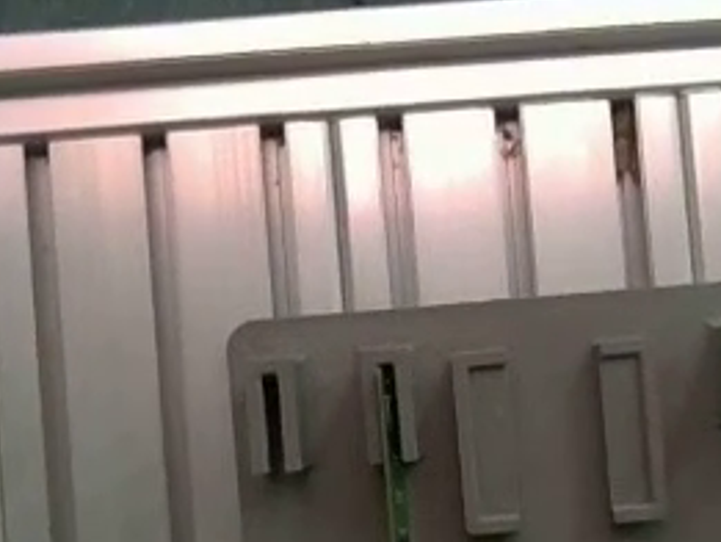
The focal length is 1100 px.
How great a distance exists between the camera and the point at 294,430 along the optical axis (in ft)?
1.100

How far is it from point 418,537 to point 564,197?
4.88 inches

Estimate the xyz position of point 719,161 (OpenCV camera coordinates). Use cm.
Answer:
(12.2, -3.7, 36.9)

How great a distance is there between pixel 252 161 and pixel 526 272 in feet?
0.326

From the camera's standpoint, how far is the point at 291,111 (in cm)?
38.0

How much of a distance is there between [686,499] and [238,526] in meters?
0.148

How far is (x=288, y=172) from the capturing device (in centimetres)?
38.2

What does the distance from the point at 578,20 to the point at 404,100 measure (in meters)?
0.065

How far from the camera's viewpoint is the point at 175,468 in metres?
0.368

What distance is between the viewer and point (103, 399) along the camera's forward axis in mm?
370

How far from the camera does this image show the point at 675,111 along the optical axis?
1.224 feet

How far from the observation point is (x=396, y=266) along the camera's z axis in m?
0.375

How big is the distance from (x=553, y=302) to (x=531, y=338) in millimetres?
14

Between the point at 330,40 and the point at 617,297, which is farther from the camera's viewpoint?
the point at 330,40

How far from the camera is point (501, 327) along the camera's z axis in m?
0.357

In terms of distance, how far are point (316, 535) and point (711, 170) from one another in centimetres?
18.1

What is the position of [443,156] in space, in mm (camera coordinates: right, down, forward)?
(28, -38, 375)

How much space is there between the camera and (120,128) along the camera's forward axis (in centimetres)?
38.4

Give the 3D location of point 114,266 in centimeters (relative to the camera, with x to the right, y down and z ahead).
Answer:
(-8.2, -0.1, 37.7)

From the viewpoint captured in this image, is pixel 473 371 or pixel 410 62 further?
pixel 410 62

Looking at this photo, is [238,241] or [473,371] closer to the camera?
[473,371]
